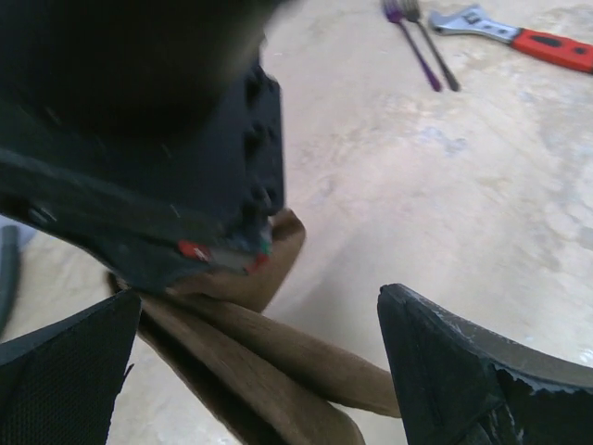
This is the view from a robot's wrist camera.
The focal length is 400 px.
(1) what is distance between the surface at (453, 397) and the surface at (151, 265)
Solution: Approx. 104 millimeters.
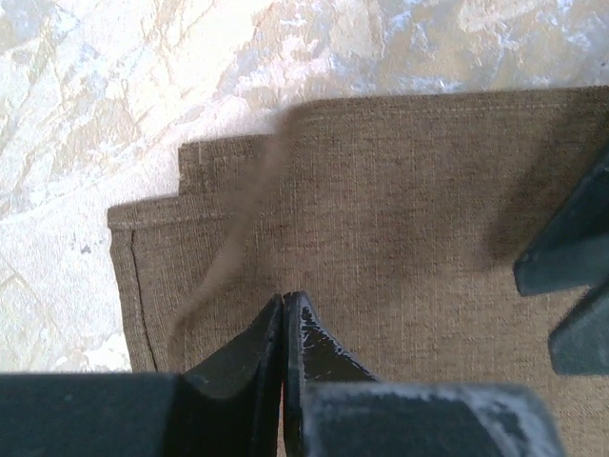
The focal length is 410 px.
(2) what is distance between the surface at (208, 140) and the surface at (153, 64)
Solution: Approx. 36 millimeters.
